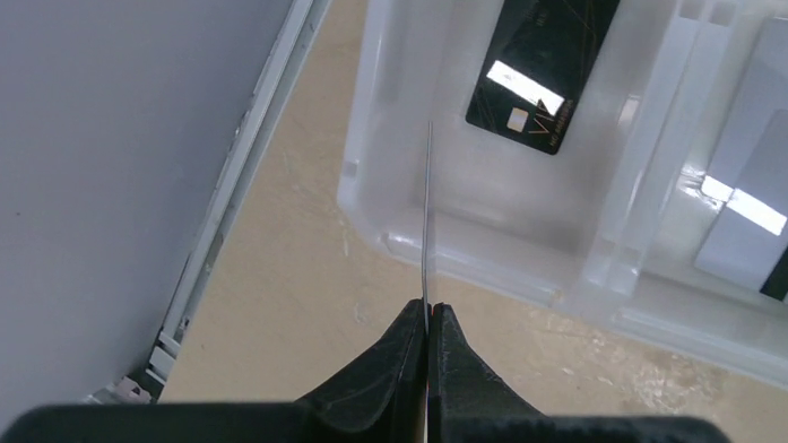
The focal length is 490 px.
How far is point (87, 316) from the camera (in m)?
0.337
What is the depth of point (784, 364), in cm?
21.8
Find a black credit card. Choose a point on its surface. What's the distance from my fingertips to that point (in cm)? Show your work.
Where the fingertips would meet: pixel (431, 312), depth ≈ 14.8 cm
Black credit card: pixel (557, 10), depth ≈ 23.9 cm
Ahead = object depth − fingertip depth = 23.9 − 14.8 = 9.1 cm
Right of the fingertips ≈ 5.8 cm
Down from the fingertips ≈ -13.4 cm
Total distance = √(ahead² + right² + down²) = √(9.1² + 5.8² + (-13.4)²) = 17.2 cm
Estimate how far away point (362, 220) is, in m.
0.231
